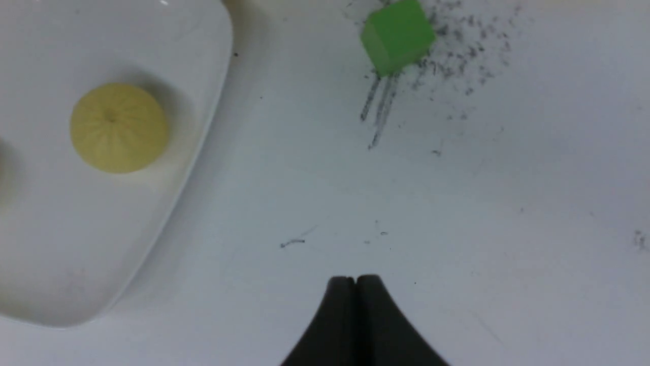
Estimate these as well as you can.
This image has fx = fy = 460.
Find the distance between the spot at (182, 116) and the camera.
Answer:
I'd say 30.8 centimetres.
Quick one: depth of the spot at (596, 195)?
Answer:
Maybe 33.0 centimetres.
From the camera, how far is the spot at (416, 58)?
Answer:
I'd say 32.5 centimetres.
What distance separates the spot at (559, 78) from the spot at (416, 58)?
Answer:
approx 11.0 centimetres
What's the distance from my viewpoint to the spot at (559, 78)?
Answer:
About 34.2 centimetres from the camera.
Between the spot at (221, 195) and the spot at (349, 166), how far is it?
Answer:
Looks like 8.9 centimetres.
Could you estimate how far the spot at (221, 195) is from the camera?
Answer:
The spot at (221, 195) sits about 30.8 centimetres away.
